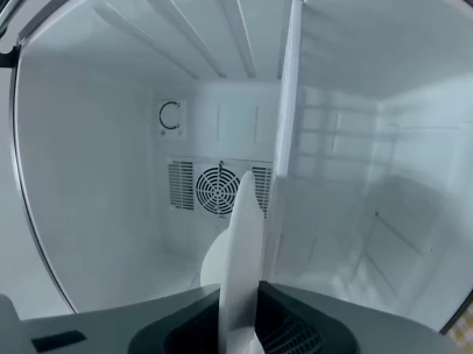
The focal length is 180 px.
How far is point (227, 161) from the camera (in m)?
0.274
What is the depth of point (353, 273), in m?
0.272
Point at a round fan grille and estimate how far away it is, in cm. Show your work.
Position in the image: (216, 184)
Opposite edges: (210, 211), (222, 166)
Apparent size = √((222 - 210)² + (211 - 166)²) = 47 px
Real size ≈ 8.2 cm
Depth = focal length × real size / apparent size = 180 × 8.2 / 47 = 31.4 cm
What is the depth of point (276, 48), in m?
0.133
